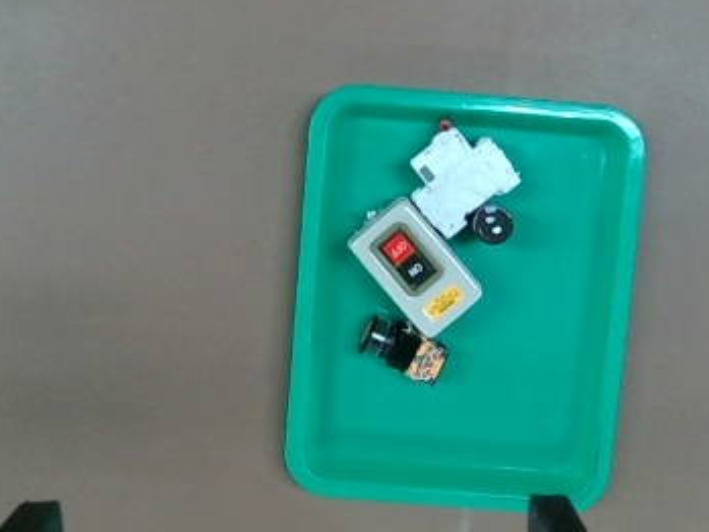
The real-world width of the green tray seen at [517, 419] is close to 26 cm.
